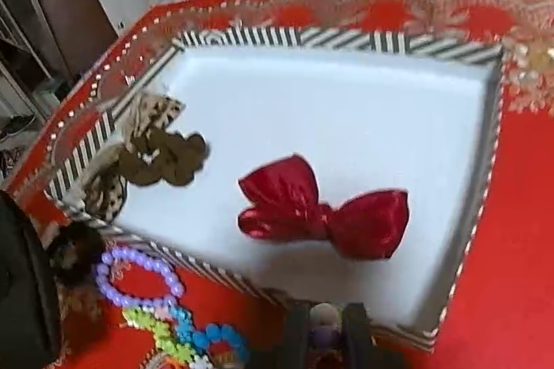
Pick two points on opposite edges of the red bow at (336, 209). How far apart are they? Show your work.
Physical size ≈ 10.9 cm
Opposite edges: (241, 189), (406, 224)
Size in the image = √((406 - 241)² + (224 - 189)²) = 169 px
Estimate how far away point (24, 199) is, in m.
0.375
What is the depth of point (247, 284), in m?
0.222
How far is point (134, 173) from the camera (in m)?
0.323
